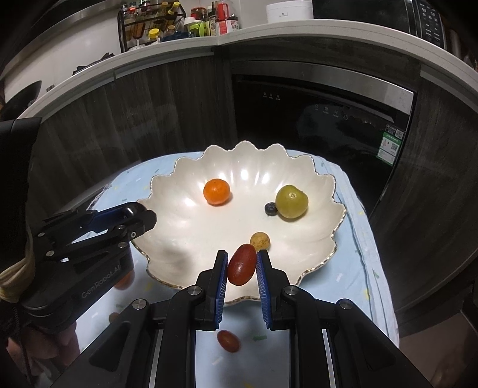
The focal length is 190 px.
Input: Knock the green fruit at (291, 201) into the orange mandarin at (216, 192): which way does the orange mandarin at (216, 192) go on camera, left or right?
Output: left
Input: If this photo were printed on thin paper and held up to a light, would the orange mandarin at (216, 192) look to the right or left of the green fruit at (291, 201) when seen from the back?
Output: right
